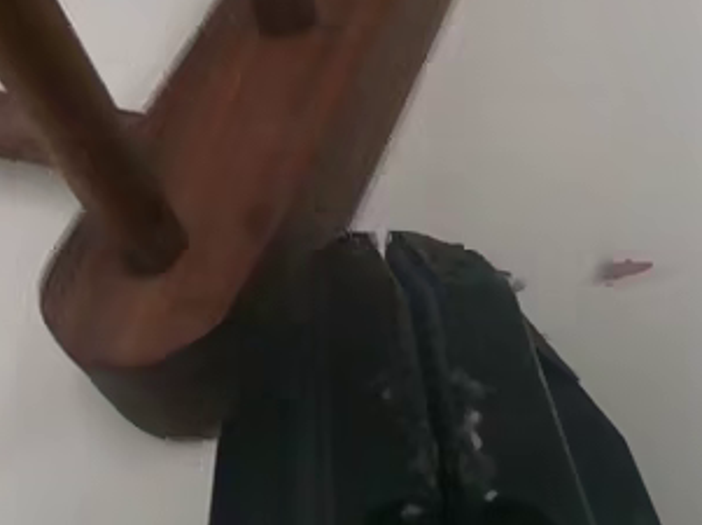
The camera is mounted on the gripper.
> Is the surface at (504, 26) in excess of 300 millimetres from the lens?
No
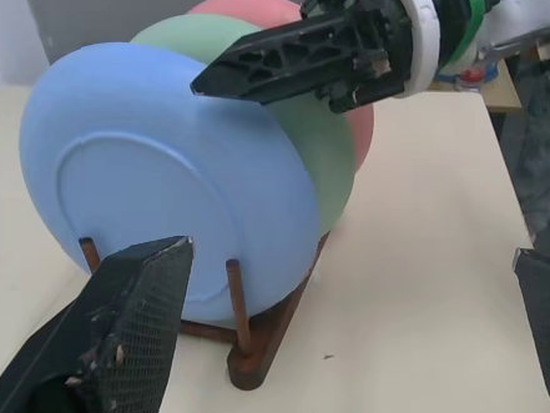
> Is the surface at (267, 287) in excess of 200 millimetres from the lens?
Yes
